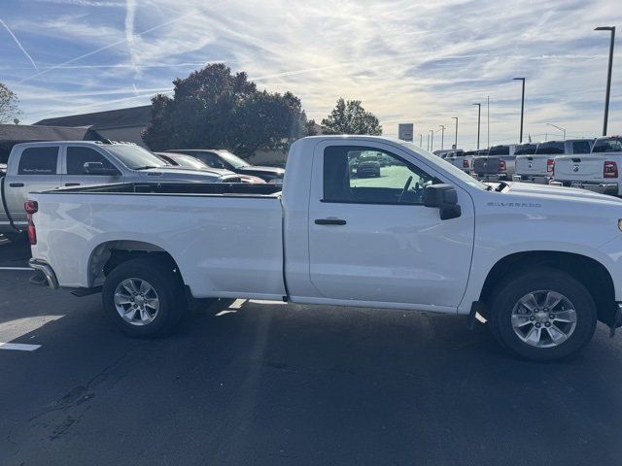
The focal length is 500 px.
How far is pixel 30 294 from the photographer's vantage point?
256 inches

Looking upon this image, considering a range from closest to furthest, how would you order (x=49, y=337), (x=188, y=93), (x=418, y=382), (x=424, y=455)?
(x=424, y=455) < (x=418, y=382) < (x=49, y=337) < (x=188, y=93)

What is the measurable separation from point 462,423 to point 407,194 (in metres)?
1.87

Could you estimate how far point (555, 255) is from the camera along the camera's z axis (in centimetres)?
420

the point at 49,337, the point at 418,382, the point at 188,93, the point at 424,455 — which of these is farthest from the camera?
the point at 188,93

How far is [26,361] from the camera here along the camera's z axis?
4445mm

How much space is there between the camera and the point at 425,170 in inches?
167

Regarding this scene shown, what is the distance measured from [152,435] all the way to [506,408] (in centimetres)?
249

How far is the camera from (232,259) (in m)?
4.57

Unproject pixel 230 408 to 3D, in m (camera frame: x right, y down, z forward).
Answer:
(-0.58, 1.28, 3.61)

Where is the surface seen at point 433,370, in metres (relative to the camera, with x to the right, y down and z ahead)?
(1.04, 1.16, 4.19)

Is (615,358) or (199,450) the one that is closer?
(199,450)

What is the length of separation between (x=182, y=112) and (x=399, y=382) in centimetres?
3232

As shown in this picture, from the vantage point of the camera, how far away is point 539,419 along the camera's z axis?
11.3ft

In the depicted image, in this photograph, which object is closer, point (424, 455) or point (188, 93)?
point (424, 455)

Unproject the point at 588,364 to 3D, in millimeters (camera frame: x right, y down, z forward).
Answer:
(2384, 1132, 4262)

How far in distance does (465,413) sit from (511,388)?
578mm

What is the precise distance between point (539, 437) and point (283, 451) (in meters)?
1.67

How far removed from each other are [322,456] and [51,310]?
426 centimetres

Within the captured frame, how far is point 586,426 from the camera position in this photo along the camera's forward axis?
3.34 metres

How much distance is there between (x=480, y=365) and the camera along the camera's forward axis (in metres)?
4.25

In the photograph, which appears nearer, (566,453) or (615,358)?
(566,453)

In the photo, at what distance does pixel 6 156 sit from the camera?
2573 cm
